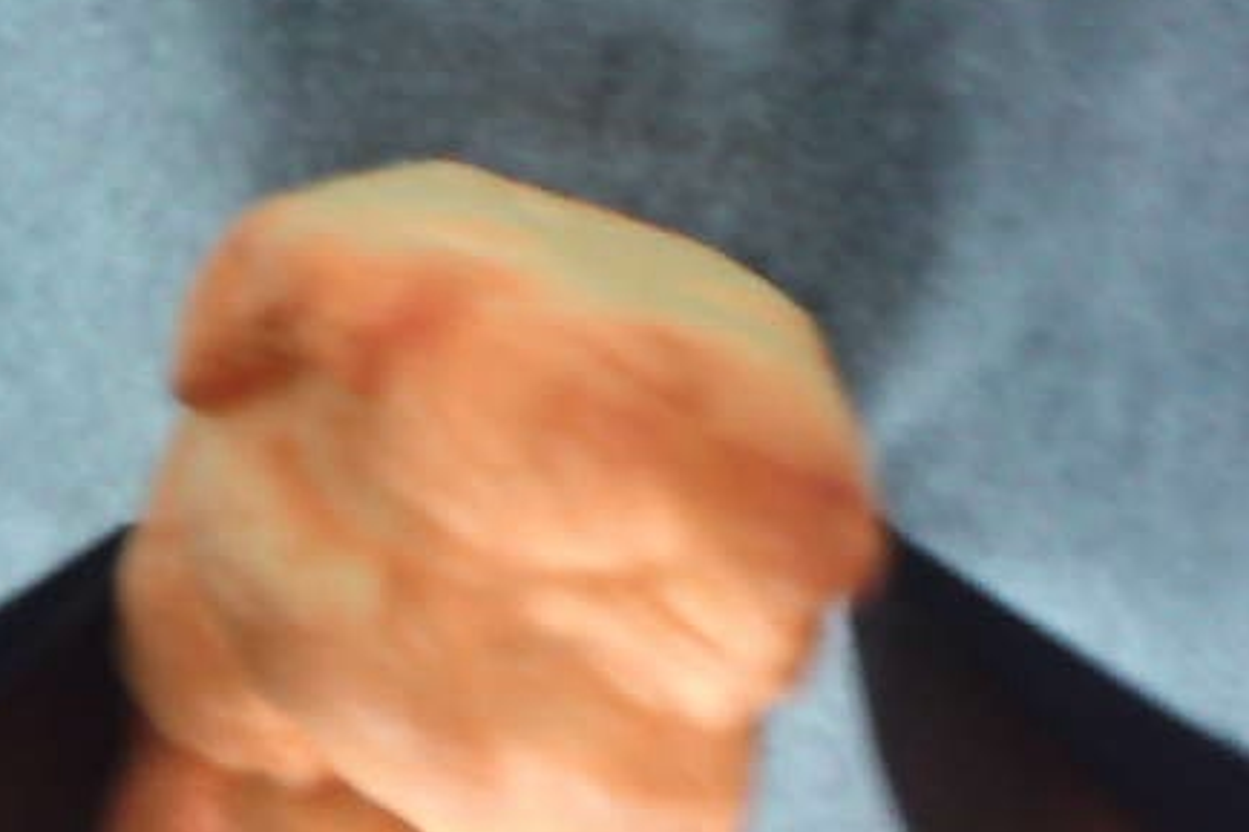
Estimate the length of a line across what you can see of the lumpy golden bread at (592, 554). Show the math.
True size ≈ 5.6 cm
Endpoints: (125, 554), (879, 554)
Size in the image = 879 − 125 = 754 px
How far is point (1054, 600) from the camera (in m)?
0.131
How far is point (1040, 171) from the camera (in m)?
0.118
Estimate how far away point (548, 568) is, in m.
0.086
